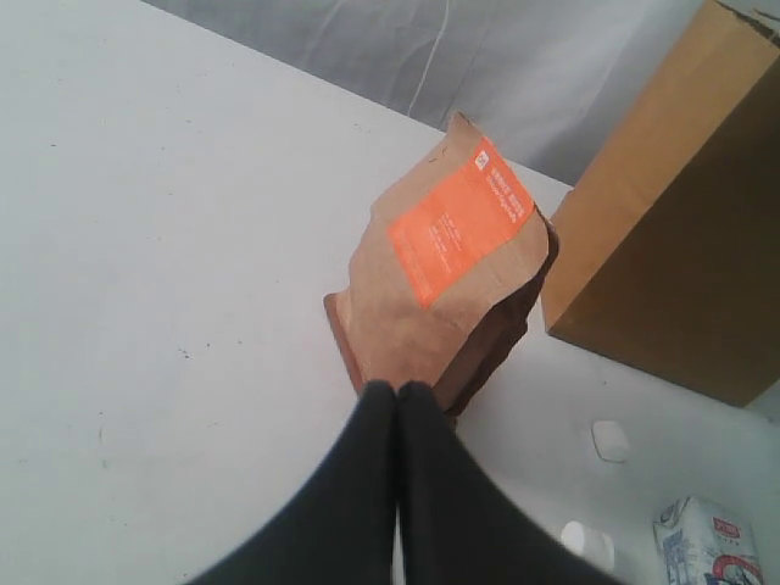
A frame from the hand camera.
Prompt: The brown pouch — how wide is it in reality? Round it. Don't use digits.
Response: Thirteen centimetres

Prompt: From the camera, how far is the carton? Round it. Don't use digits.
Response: Thirty-seven centimetres

